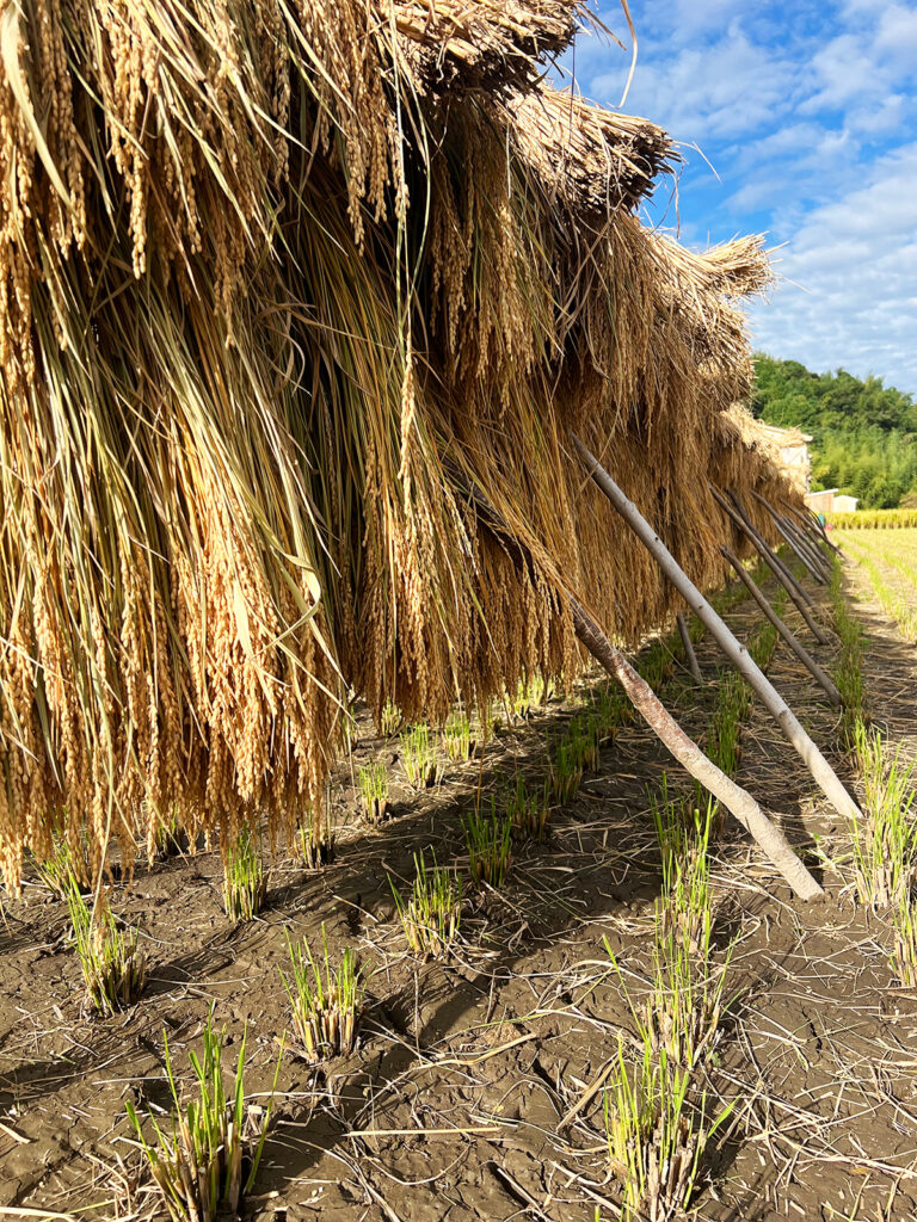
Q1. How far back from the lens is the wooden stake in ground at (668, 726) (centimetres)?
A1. 197.0 centimetres.

